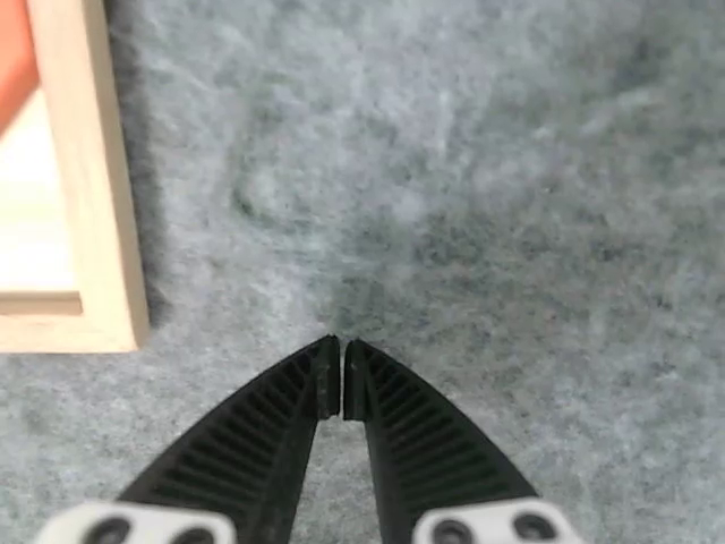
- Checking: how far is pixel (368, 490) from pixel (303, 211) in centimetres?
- About 8.0 cm apart.
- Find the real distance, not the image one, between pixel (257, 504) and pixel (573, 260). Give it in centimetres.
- They're about 8.7 cm apart.
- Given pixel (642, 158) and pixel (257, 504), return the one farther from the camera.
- Pixel (642, 158) is more distant.
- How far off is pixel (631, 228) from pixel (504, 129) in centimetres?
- It comes to 3.8 cm.
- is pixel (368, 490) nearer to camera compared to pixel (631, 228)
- no
